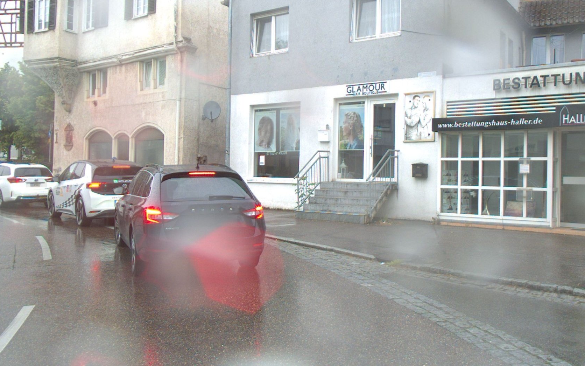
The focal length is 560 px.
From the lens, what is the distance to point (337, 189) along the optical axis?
15905mm

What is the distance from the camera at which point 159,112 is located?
21.9 metres

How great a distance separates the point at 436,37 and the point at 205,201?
32.0 ft

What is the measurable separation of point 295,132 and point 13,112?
82.4ft

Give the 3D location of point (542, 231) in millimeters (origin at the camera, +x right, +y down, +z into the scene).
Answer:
(5664, 1043, 12710)

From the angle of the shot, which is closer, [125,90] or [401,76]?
[401,76]

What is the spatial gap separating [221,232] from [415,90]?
367 inches

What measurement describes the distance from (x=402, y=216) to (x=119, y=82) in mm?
14132

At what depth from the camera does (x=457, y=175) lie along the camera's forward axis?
1441 centimetres

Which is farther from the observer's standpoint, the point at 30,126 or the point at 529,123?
the point at 30,126

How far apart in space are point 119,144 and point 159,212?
1789cm

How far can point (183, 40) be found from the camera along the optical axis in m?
20.6

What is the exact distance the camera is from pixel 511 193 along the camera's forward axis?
14.9 m

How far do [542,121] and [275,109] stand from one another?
337 inches

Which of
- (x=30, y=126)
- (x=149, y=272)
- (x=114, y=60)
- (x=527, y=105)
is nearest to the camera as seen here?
(x=149, y=272)

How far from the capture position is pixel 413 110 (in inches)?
594

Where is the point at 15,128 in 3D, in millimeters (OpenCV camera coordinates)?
(-20597, -3865, 42371)

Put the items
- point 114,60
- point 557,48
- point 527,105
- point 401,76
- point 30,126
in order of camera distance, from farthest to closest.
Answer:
point 30,126, point 114,60, point 557,48, point 401,76, point 527,105

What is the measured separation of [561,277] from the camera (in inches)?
306

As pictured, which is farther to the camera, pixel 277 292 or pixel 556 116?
pixel 556 116

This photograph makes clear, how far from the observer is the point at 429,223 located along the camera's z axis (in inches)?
574

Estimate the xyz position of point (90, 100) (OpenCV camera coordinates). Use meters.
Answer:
(-8.95, -3.47, 25.19)

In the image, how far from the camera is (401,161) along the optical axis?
50.2 ft
